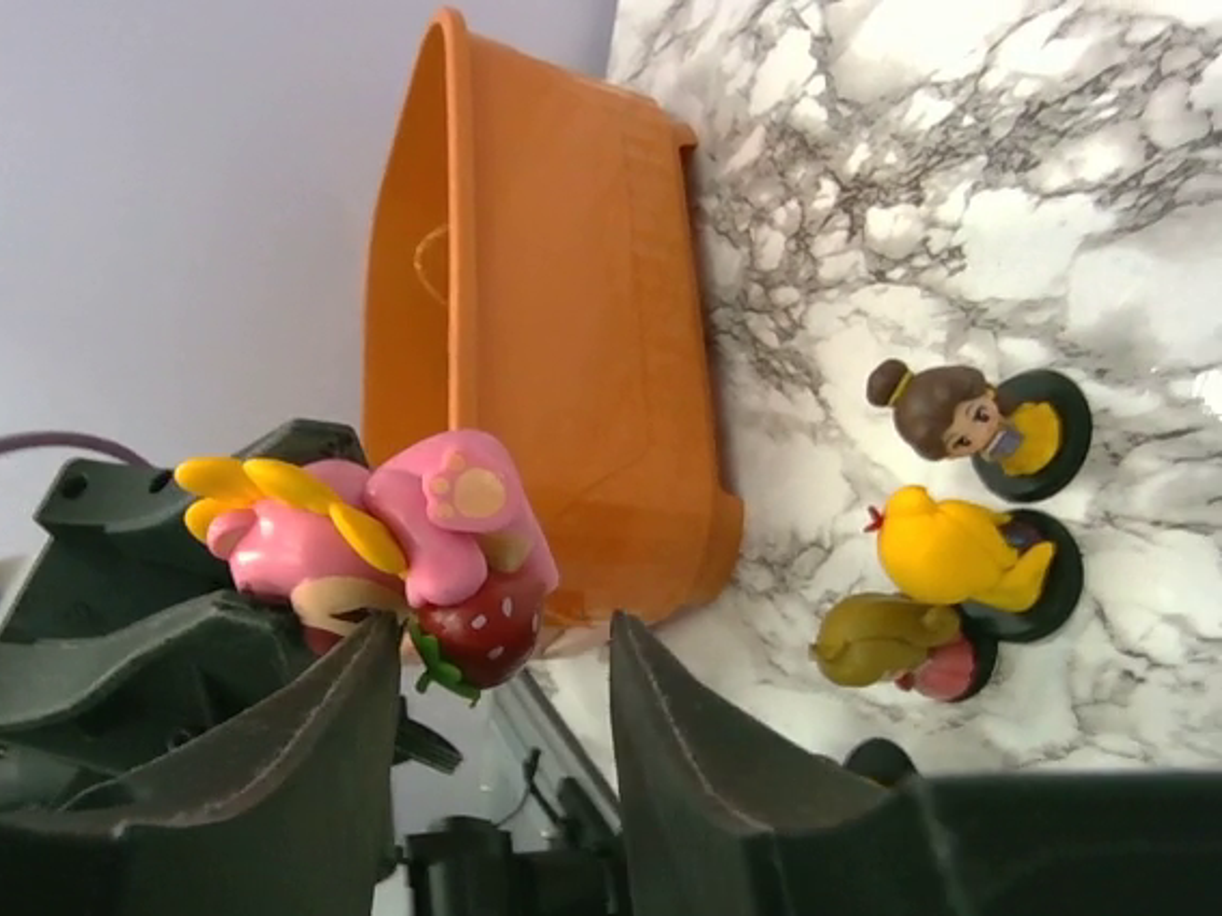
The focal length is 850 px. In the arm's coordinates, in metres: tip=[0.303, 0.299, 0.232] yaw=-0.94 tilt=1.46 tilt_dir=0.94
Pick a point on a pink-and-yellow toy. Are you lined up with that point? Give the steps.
Pink-and-yellow toy: at (429, 537)
Where the gripper would land if lowered straight down: (503, 633)
Offset right in the picture ≈ 0.015 m, ignoring height (the point only appears left of the landing spot because of the viewpoint)
Offset up in the picture ≈ 0.011 m
Picture right, in the arm's axes = (cos(yaw), sin(yaw)) = (cos(-0.94), sin(-0.94)) = (0.590, -0.808)
Picture up, in the arm's axes = (-sin(yaw), cos(yaw)) = (0.808, 0.590)
Move = offset right * picture right + offset up * picture up = 0.015 * (0.590, -0.808) + 0.011 * (0.808, 0.590) = (0.018, -0.006) m
New position = tip + move = (0.303, 0.299) + (0.018, -0.006) = (0.321, 0.293) m
Distance to move = sqrt(0.018^2 + (-0.006)^2) = 0.019 m
Lined up (within 0.02 m)? 0.019 < 0.02, so yes
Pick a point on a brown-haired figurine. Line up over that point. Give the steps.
Brown-haired figurine: at (1022, 429)
Where the gripper would land if lowered straight down: (503, 633)
Offset right in the picture ≈ -0.036 m, ignoring height (the point only appears right of the landing spot because of the viewpoint)
Offset up in the picture ≈ 0.092 m
Picture right, in the arm's axes = (cos(yaw), sin(yaw)) = (cos(-0.94), sin(-0.94)) = (0.590, -0.808)
Picture up, in the arm's axes = (-sin(yaw), cos(yaw)) = (0.808, 0.590)
Move = offset right * picture right + offset up * picture up = -0.036 * (0.590, -0.808) + 0.092 * (0.808, 0.590) = (0.053, 0.083) m
New position = tip + move = (0.303, 0.299) + (0.053, 0.083) = (0.356, 0.382) m
Distance to move = sqrt(0.053^2 + 0.083^2) = 0.098 m
Lined up before moving (within 0.02 m)? 0.098 >= 0.02, so no
